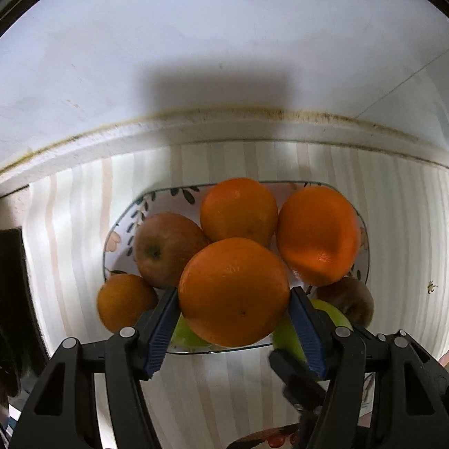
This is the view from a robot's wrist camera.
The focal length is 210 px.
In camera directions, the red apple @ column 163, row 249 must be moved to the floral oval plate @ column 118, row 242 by 0.060 metres to the left, 0.003 metres up and 0.039 metres forward.
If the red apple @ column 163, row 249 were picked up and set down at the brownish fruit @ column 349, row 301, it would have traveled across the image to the right.
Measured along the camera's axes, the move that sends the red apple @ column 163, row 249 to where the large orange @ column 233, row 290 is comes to 0.049 metres to the right, 0.016 metres down and 0.043 metres back.
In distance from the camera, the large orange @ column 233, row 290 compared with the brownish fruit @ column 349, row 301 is closer.
